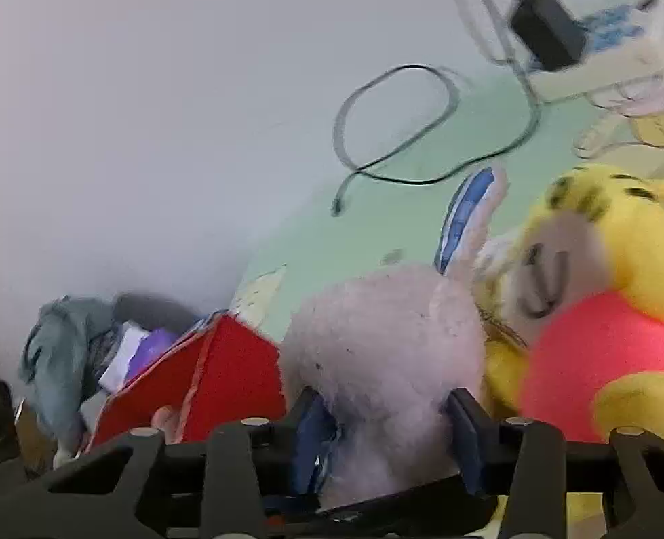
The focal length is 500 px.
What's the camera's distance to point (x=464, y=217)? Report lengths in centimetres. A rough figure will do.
About 17cm

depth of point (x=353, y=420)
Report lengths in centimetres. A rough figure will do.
About 13cm

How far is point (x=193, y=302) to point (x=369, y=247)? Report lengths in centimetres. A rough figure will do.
About 60cm

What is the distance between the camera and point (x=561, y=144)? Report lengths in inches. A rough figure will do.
About 16in

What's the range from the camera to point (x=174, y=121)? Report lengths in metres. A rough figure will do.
About 0.73m

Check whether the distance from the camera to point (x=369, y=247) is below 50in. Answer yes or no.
Yes

